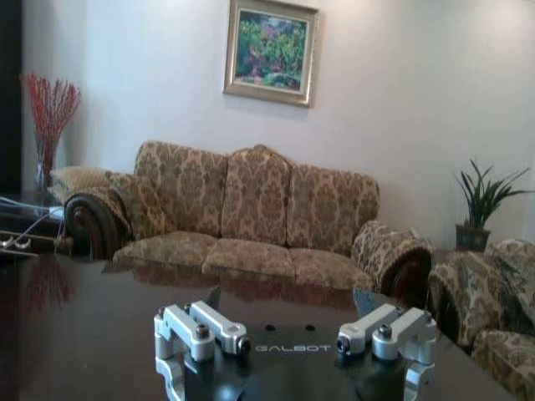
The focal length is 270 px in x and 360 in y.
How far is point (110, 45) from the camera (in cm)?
246.5
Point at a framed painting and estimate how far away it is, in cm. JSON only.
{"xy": [272, 52], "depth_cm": 248.5}
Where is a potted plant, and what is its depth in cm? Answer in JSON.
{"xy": [477, 205], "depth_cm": 236.8}
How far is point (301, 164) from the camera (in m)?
2.34
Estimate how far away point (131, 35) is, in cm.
246.4
